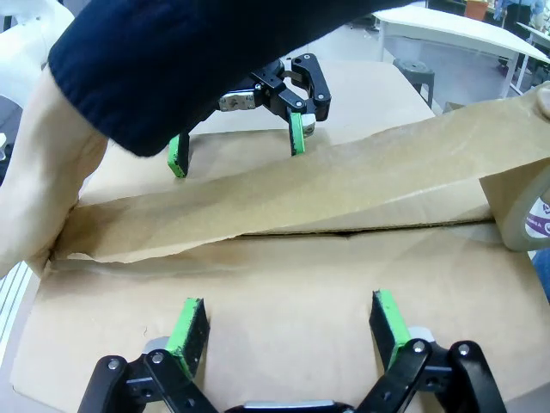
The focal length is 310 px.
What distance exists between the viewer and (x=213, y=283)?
161 millimetres

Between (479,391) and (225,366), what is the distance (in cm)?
10.4

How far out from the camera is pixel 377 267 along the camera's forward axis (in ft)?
0.524

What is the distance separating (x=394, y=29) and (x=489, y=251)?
135.4 centimetres

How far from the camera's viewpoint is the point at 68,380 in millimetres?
120

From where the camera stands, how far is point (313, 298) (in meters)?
0.150

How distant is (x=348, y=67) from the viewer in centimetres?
64.2

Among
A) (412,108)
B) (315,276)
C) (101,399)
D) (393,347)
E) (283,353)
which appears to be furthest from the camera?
(412,108)

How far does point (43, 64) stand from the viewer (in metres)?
0.414

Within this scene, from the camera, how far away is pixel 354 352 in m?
0.127

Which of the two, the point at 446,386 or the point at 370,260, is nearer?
the point at 446,386

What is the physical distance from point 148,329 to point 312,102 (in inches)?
7.65

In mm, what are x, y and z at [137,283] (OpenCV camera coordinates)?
(-79, 40, 163)

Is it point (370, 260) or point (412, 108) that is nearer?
point (370, 260)

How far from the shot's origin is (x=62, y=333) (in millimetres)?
138

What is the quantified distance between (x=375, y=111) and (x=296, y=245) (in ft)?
1.294

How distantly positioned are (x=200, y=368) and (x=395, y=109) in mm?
515

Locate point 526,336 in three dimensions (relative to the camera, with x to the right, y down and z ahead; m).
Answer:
(0.132, 0.065, 0.115)

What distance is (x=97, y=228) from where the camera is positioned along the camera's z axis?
20.9cm

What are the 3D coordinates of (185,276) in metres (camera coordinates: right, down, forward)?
(-0.050, 0.036, 0.167)

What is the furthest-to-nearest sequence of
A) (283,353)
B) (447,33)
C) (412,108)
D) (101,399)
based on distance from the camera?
(447,33) > (412,108) > (283,353) > (101,399)

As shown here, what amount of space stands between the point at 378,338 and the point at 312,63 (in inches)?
9.08

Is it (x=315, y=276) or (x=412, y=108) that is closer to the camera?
(x=315, y=276)
